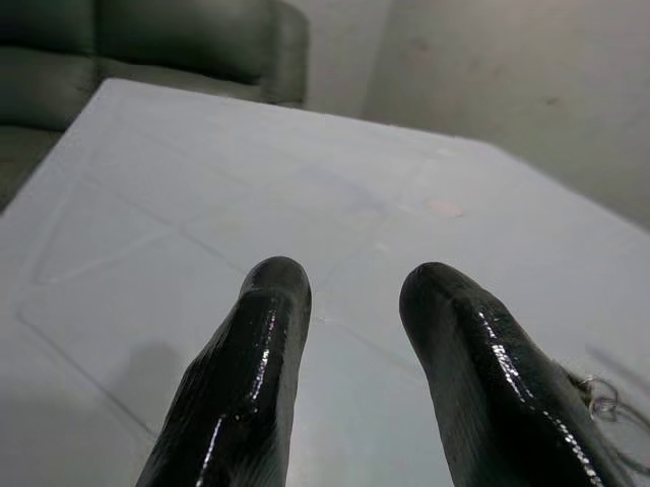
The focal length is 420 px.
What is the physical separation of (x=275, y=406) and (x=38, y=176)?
1.128 feet

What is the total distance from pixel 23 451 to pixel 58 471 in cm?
1.4

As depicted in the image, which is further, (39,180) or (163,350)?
(39,180)

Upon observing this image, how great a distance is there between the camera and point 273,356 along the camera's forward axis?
6.4cm

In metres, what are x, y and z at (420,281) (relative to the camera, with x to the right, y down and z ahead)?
(0.021, 0.009, 0.096)

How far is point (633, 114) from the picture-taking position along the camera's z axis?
86.7 cm

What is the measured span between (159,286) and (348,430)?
0.130m

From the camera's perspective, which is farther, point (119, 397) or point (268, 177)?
point (268, 177)

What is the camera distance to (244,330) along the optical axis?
0.067 meters

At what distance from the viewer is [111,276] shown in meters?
0.230

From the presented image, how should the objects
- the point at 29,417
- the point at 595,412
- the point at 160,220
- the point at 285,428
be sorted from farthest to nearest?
the point at 160,220, the point at 595,412, the point at 29,417, the point at 285,428

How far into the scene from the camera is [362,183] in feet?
1.586

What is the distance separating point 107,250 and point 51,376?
10.2 cm

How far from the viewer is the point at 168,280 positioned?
0.238 m

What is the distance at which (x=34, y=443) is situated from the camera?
0.141 metres

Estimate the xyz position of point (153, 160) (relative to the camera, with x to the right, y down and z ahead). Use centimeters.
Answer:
(-16.9, -8.0, 39.6)

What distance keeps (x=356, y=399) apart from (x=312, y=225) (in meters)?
0.183

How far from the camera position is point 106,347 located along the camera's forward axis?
185 millimetres

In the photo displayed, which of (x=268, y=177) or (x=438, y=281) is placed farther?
(x=268, y=177)

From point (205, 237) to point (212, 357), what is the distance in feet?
0.778

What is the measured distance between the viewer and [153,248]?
0.868ft

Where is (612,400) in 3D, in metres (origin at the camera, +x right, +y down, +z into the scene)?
(0.161, 0.089, 0.236)

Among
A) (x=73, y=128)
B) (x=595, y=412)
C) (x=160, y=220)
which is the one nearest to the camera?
(x=595, y=412)
